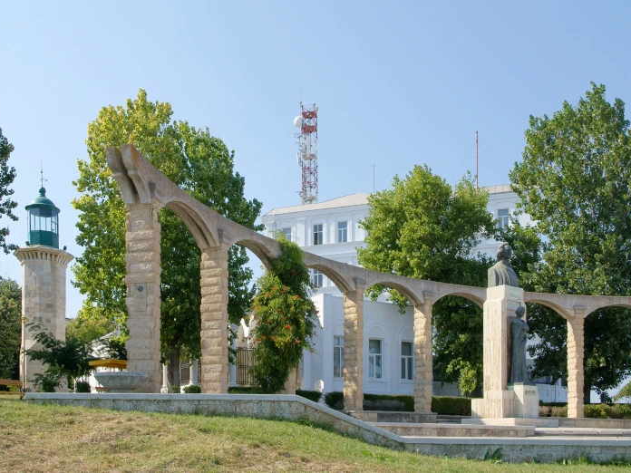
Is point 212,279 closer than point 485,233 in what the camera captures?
Yes

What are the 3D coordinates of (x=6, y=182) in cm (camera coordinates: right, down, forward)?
(-818, -143, 2190)

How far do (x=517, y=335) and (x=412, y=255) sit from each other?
1403 cm

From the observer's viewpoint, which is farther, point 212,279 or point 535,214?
point 535,214

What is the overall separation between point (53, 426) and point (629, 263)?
25.2m

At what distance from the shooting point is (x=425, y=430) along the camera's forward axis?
55.3 ft

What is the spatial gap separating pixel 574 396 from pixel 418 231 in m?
8.98

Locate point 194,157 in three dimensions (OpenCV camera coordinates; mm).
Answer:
(-4031, -2642, 27559)

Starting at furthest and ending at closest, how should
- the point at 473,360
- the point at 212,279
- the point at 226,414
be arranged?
the point at 473,360 > the point at 212,279 > the point at 226,414

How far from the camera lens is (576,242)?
102ft

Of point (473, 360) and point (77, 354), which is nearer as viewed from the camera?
point (77, 354)

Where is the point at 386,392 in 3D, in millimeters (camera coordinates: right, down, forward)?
(3064, 6734, 35672)

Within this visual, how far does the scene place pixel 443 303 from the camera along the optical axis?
33182 millimetres

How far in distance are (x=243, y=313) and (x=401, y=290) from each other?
522 cm

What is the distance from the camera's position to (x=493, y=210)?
4639 cm

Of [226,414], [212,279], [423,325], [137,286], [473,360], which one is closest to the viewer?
[226,414]

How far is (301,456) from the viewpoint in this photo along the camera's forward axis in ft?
37.4

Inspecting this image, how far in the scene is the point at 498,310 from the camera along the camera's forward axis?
20460mm

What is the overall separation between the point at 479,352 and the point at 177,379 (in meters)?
11.9

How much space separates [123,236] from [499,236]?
1672 centimetres

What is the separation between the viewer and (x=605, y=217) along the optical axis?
31.5 meters

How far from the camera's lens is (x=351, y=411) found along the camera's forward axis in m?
23.9

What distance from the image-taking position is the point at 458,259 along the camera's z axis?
34.3 meters
